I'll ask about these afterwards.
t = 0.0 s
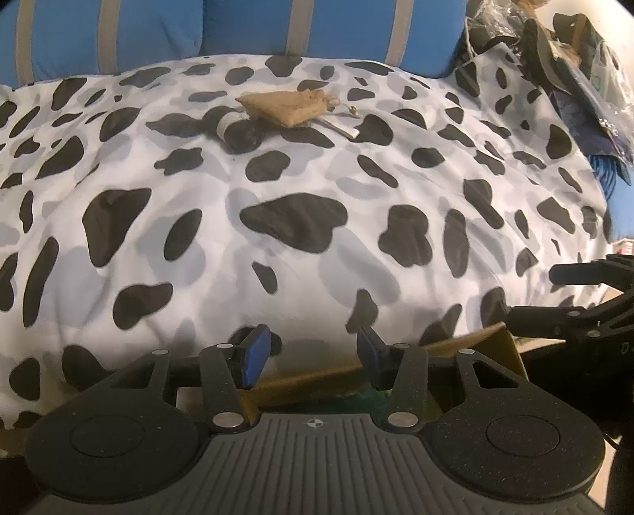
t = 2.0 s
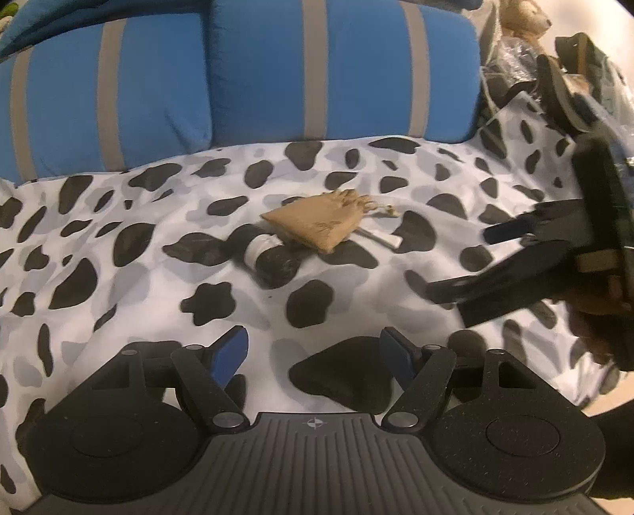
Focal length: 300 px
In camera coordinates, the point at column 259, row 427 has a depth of 0.057 meters.
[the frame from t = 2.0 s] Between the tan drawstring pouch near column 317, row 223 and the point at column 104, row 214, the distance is 0.363 meters.
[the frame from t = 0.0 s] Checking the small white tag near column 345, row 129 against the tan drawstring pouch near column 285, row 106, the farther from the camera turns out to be the small white tag.
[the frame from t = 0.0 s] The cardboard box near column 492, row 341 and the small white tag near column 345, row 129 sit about 0.331 meters from each other.
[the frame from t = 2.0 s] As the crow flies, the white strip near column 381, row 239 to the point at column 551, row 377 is 0.281 meters.
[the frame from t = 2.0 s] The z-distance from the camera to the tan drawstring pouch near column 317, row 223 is 0.324 meters.
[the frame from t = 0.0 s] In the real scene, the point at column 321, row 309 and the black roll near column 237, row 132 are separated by 0.230 meters, point to point.
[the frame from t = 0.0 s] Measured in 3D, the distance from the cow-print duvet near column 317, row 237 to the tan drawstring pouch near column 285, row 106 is 0.182 meters.
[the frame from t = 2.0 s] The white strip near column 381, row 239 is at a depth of 0.369 meters.
